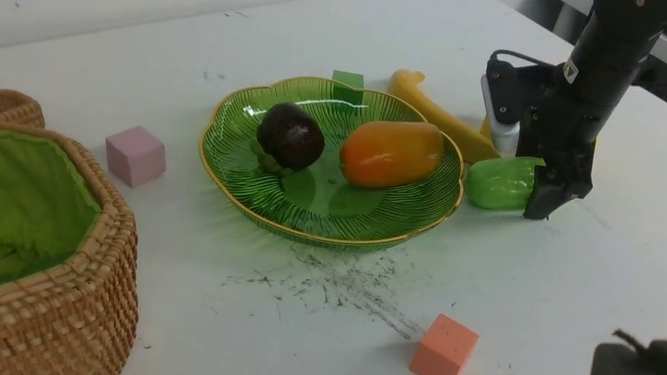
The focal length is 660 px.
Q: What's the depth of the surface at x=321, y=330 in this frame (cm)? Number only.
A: 52.8
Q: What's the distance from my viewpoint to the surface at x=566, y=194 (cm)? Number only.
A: 62.8
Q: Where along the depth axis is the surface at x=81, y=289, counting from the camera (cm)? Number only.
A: 36.9
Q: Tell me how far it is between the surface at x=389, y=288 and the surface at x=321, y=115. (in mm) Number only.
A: 225
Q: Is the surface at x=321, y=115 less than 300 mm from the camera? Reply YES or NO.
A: NO
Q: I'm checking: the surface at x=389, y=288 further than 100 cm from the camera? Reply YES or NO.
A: NO
